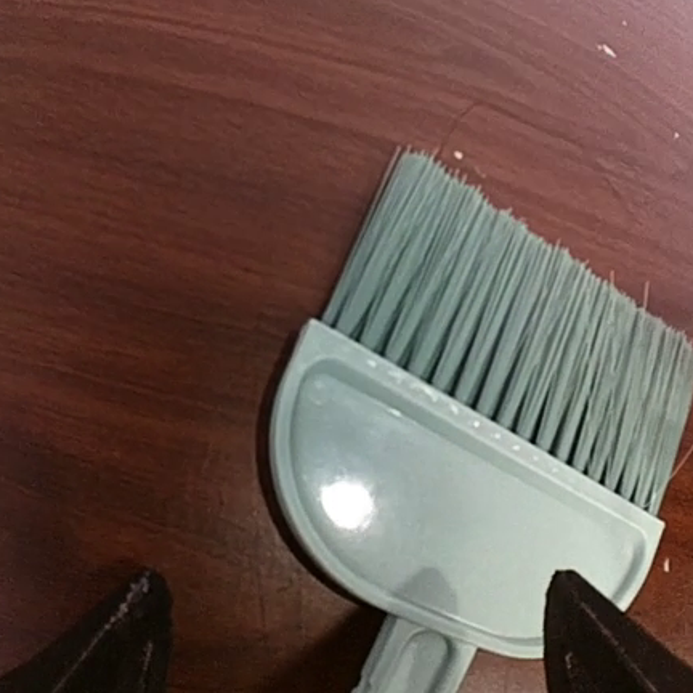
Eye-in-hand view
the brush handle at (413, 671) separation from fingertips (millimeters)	33
